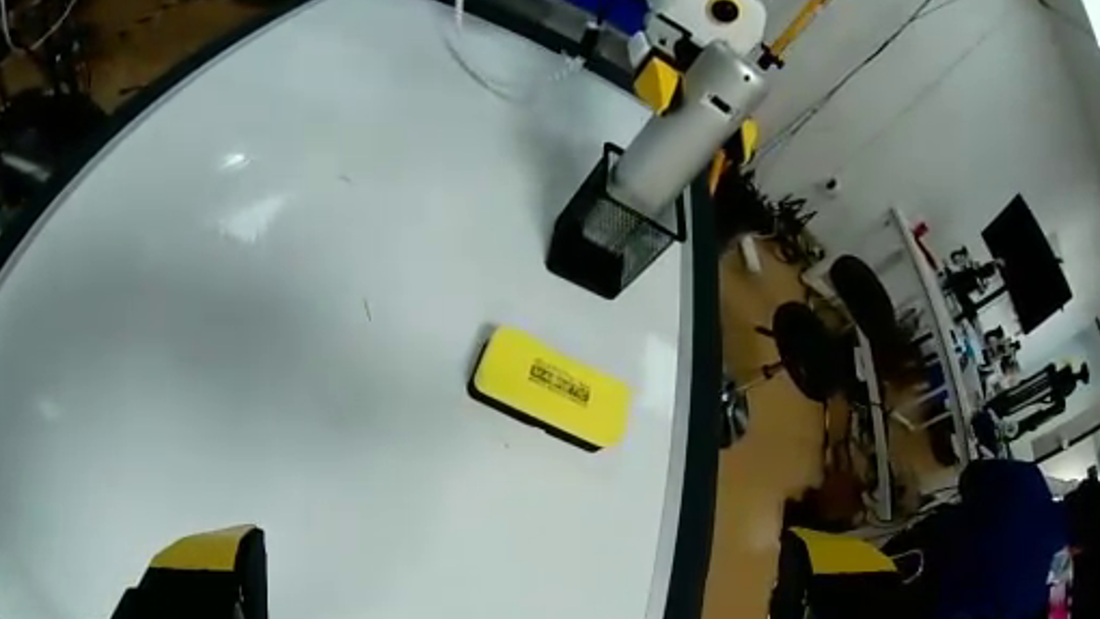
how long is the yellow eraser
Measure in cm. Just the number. 11.5
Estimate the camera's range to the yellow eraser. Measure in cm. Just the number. 30.4
